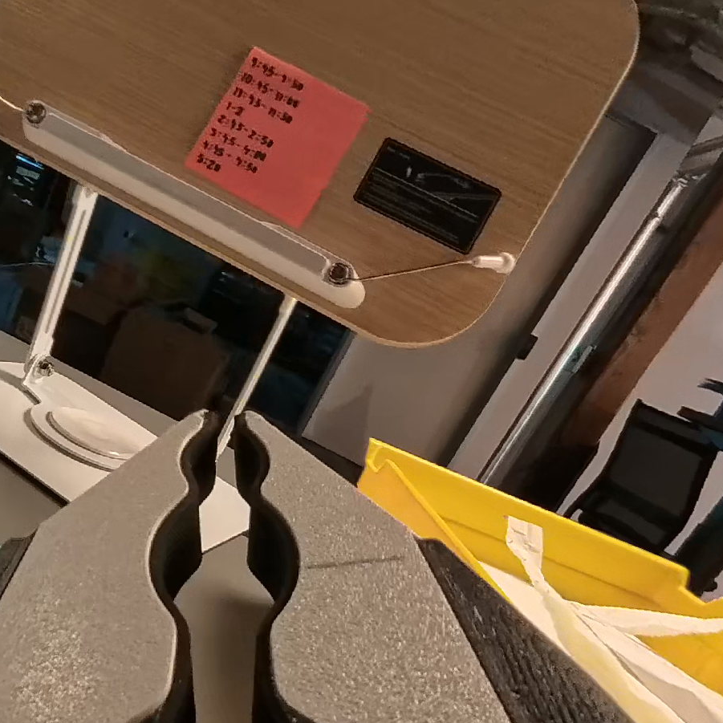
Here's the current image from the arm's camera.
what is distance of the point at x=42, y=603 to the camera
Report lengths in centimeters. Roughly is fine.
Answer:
7
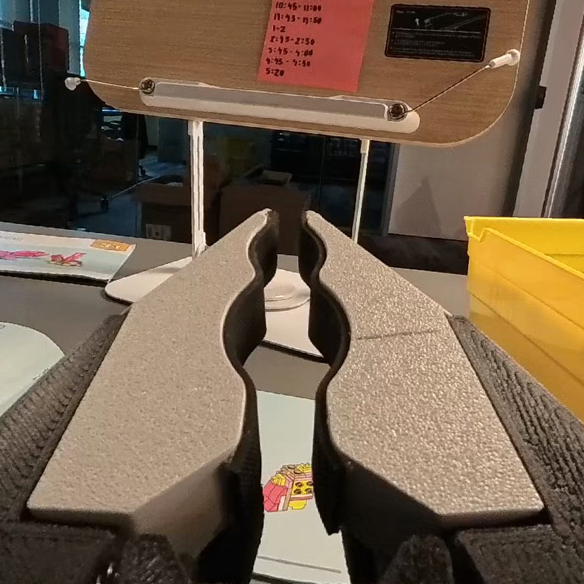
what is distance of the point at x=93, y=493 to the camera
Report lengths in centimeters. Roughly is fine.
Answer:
7
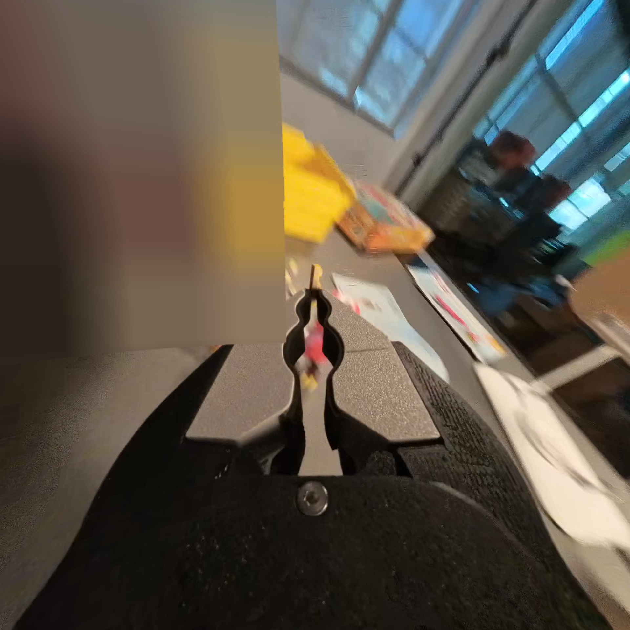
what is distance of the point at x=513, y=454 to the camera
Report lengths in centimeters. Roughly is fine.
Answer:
34
